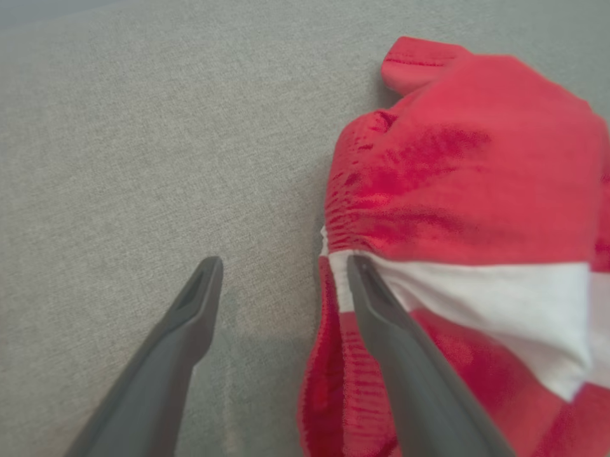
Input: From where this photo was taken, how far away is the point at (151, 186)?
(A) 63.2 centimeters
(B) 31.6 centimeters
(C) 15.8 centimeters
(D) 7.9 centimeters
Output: C
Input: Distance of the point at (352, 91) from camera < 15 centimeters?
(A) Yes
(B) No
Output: B
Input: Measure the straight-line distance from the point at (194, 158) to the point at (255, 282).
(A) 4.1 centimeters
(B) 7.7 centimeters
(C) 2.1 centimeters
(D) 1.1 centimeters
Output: B
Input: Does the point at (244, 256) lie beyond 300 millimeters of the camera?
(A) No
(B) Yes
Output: A
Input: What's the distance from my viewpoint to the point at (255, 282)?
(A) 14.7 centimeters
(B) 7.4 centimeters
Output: A
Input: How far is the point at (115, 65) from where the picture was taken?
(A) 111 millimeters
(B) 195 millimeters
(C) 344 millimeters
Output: B
